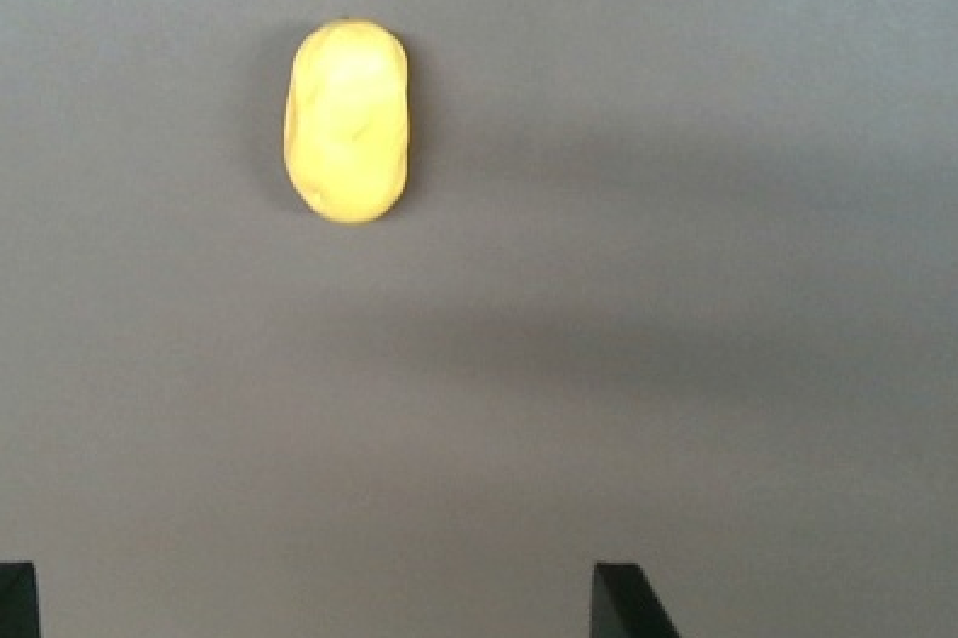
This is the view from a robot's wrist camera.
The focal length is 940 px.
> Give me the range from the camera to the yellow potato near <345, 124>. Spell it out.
forty-one centimetres
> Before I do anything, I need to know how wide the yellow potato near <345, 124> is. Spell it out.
five centimetres
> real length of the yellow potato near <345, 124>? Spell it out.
nine centimetres
